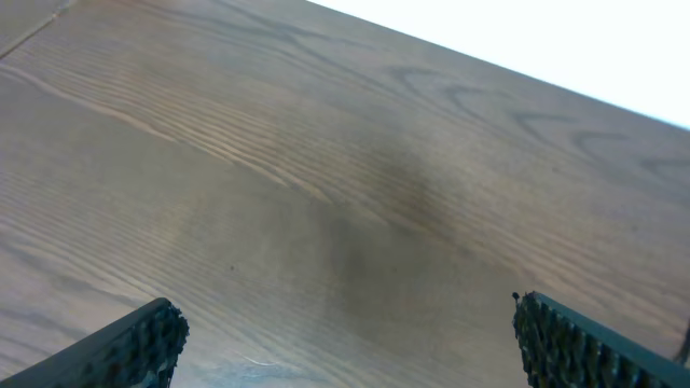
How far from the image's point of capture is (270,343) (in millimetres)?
354

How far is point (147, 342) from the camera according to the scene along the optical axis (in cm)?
8.1

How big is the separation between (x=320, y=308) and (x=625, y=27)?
54.4 cm

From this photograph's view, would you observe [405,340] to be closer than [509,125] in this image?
Yes

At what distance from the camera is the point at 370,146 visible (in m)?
0.478

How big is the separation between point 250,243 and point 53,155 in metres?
0.274

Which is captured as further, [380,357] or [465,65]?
[465,65]

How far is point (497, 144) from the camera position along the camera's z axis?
500 millimetres

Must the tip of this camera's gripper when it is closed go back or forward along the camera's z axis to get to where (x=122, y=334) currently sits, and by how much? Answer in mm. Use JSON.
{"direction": "back", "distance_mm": 23}

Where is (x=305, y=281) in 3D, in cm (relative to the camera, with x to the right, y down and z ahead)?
(-4.6, 9.7, 38.6)

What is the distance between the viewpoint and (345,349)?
1.174 feet

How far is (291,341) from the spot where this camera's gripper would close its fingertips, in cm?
29.2

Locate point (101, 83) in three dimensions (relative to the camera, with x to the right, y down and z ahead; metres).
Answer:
(-0.345, -0.155, 0.486)

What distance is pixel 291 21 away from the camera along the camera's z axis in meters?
0.578

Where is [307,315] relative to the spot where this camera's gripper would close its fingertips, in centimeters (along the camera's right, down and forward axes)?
(-4.1, 9.5, 27.5)

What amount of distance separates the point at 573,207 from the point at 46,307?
62.2 cm

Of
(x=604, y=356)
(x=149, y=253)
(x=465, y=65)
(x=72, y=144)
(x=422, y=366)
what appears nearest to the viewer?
(x=604, y=356)

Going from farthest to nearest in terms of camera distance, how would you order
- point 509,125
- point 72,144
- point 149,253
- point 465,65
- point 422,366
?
point 465,65
point 509,125
point 72,144
point 149,253
point 422,366

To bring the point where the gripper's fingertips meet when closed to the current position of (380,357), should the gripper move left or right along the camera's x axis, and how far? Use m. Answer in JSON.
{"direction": "right", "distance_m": 0.034}

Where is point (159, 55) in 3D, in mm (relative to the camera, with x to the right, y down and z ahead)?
(-282, -206, 518)

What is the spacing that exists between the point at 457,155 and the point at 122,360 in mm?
466

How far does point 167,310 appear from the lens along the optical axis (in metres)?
0.091

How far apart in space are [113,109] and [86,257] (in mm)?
207

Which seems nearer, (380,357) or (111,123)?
(380,357)

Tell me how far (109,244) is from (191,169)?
4.78 inches

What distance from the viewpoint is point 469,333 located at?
0.377 metres

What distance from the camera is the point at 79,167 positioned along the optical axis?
424mm
